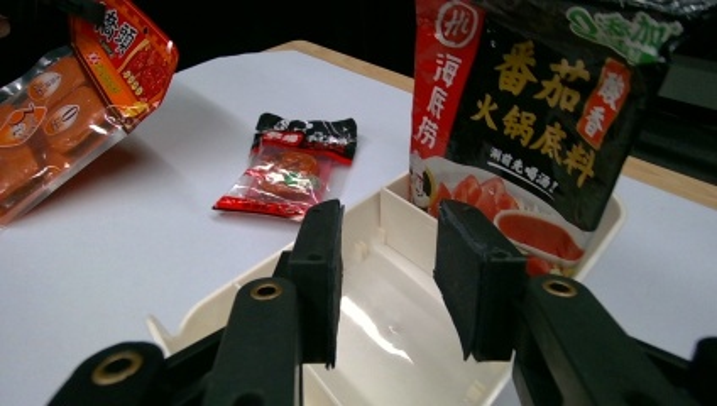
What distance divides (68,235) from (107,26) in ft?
0.729

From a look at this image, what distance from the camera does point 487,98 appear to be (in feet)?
0.651

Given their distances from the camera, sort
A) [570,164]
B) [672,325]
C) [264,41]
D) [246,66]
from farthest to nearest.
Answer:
[264,41]
[246,66]
[672,325]
[570,164]

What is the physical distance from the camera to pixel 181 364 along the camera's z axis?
0.060 meters

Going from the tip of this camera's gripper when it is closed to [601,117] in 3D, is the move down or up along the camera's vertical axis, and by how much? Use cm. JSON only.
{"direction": "up", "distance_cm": 4.3}

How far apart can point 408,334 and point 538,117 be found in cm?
15.4

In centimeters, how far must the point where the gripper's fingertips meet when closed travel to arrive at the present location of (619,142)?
10.2

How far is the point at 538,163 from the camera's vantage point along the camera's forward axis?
0.605 ft

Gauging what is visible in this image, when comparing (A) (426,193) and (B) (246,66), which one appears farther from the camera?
(B) (246,66)

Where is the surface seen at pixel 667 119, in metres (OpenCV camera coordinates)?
(1.457, -0.401, 1.711)

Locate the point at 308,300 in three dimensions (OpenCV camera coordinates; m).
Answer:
(-0.010, 0.019, 0.072)

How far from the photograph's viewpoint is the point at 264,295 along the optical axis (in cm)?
7.0

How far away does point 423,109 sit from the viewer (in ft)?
0.797

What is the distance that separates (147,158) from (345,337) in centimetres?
30.9

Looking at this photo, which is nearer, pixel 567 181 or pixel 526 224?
pixel 567 181

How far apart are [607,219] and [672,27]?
0.122 m

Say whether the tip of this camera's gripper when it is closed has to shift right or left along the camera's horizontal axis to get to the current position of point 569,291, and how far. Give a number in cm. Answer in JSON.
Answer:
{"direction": "right", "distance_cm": 2.9}

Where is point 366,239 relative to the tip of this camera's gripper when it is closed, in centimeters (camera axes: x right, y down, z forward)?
(-0.2, 1.9, 17.4)

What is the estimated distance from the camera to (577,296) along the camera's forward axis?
63 millimetres

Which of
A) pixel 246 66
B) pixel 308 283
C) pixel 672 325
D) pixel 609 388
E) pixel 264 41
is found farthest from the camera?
pixel 264 41

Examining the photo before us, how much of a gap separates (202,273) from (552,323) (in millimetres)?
278

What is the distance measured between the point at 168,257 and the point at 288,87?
32.1 centimetres

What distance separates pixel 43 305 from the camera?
268mm

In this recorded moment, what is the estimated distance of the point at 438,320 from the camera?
249 millimetres

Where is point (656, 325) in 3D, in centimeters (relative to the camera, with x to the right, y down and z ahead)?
(20.4, 8.3, 24.8)

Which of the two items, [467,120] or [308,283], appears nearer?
[308,283]

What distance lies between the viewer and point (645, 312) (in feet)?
0.837
